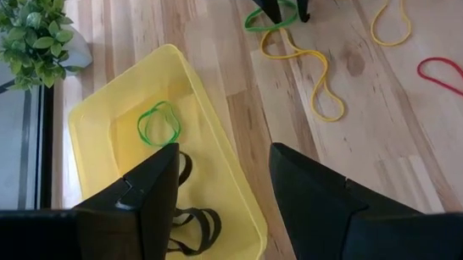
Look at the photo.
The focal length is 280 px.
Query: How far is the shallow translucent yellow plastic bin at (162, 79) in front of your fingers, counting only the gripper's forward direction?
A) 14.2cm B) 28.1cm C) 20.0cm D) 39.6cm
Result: B)
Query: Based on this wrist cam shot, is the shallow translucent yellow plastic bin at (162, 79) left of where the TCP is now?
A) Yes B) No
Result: A)
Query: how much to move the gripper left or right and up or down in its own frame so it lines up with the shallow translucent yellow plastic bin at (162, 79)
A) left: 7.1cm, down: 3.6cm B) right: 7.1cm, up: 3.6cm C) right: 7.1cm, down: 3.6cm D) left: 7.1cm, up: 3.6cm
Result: A)
